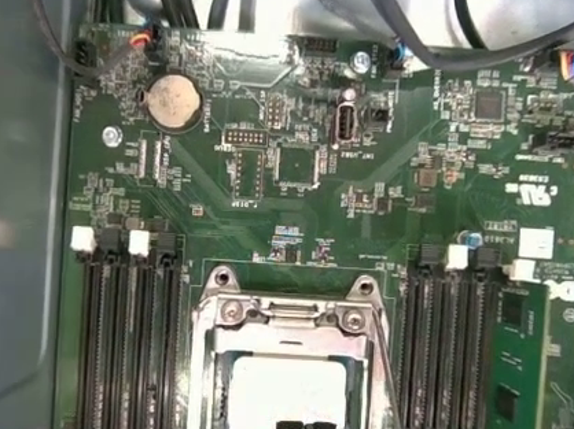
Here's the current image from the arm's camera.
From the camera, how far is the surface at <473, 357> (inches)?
8.2 in
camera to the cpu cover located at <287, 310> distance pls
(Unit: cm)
20.5 cm
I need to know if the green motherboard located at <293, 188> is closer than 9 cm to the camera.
No
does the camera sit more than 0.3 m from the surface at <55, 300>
No
